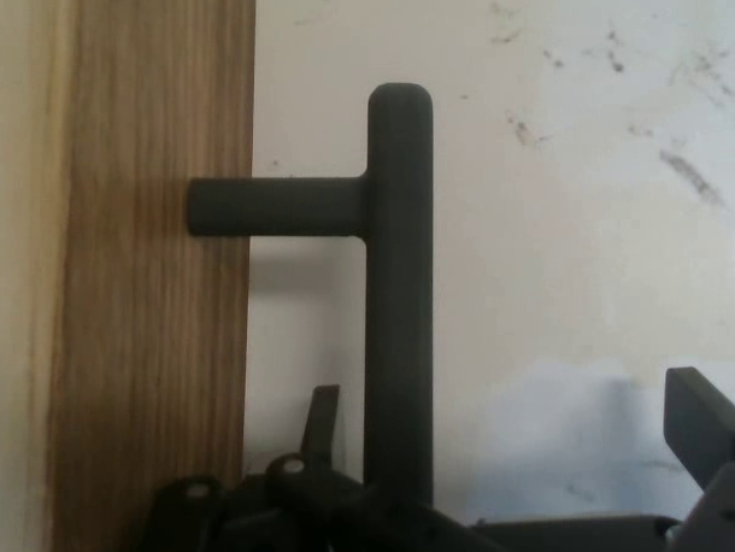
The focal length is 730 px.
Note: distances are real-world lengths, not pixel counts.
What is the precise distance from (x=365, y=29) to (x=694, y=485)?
17.2 centimetres

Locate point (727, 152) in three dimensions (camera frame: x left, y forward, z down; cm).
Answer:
(-10.9, 22.2, -3.7)

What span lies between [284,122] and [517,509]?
0.141m

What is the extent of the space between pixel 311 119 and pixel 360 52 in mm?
27

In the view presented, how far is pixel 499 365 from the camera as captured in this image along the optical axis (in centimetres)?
22.2

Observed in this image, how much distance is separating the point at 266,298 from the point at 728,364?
0.140m

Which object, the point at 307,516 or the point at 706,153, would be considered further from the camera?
the point at 706,153

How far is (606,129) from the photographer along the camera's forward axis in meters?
0.227

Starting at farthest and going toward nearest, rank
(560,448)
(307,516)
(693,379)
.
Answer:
(560,448) > (693,379) > (307,516)

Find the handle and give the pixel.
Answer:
(400,289)

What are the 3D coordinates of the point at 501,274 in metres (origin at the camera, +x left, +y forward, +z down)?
(-0.042, 0.226, -0.001)

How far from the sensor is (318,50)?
0.240 m

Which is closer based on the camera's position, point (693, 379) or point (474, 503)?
point (693, 379)

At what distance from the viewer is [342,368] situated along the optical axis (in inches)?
8.96

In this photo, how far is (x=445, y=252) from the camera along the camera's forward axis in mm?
228

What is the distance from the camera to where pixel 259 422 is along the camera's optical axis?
0.229m

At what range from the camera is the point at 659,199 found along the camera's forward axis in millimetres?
223

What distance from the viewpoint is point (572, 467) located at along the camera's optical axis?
216 millimetres
